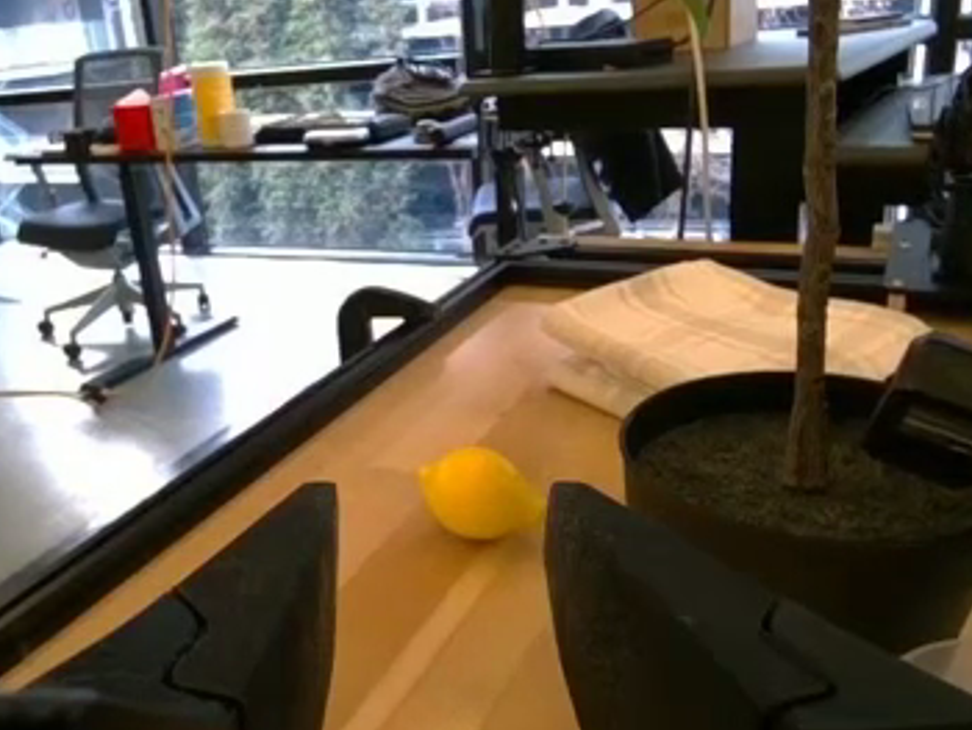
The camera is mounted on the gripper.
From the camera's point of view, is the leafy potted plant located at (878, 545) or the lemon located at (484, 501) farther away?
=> the lemon
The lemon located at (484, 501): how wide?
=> 0.045m
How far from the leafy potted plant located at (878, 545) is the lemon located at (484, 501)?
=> 0.197m
